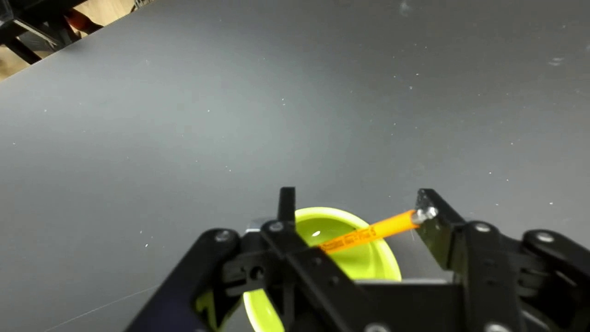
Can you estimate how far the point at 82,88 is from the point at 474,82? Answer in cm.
35.5
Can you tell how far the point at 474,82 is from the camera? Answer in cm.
28.2
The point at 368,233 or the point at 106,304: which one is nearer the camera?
point at 368,233
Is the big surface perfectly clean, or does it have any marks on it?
It has small pale specks scattered across it and a faint light scratch.
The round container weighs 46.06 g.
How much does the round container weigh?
The round container weighs 46.06 g.
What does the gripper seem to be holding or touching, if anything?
An orange pencil.
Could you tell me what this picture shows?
A black robotic gripper with an orange pencil is positioned over a yellow-green round container on a dark grey surface.
